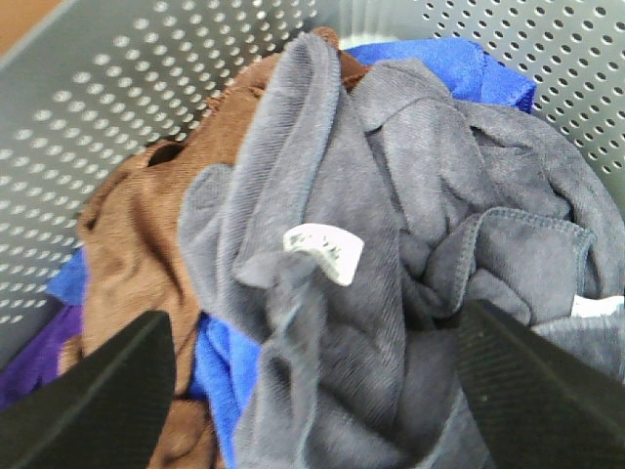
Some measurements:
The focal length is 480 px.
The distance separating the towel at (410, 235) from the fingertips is 14cm.
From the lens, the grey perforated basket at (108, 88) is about 20cm away.
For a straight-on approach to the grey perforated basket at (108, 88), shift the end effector 8cm left and 5cm up.
